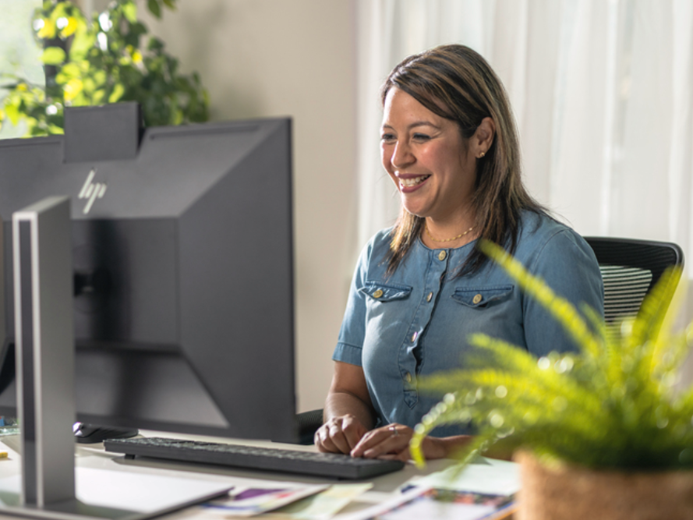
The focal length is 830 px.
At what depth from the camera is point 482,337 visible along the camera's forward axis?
28.2 inches

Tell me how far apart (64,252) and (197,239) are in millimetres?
161

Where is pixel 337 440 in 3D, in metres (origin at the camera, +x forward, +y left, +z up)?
(1.24, 0.01, -0.27)

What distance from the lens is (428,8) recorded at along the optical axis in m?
2.66

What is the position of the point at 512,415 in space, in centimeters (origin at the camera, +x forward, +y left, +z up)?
(67, -13, -12)

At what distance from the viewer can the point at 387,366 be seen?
64.6 inches

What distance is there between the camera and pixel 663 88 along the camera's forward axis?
7.60ft

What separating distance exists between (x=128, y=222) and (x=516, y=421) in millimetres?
530

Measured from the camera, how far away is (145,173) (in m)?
0.98

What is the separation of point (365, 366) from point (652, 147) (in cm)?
117

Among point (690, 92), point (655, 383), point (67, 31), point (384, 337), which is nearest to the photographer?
point (655, 383)

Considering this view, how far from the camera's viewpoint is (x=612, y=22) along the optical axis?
7.81ft

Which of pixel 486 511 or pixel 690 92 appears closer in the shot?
pixel 486 511

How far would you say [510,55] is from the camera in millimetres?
2554

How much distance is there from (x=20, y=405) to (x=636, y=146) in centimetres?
191

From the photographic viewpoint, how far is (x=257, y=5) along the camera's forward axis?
3053 millimetres

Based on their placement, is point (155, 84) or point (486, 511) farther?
point (155, 84)

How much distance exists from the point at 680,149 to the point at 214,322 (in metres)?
1.77

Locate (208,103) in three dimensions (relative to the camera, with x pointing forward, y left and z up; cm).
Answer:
(310, 52, 59)

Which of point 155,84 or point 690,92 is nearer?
point 690,92

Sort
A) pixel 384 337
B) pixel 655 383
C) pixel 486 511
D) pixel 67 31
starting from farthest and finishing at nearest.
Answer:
pixel 67 31 > pixel 384 337 > pixel 486 511 > pixel 655 383

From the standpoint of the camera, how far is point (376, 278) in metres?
1.78

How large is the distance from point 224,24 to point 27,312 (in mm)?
2340
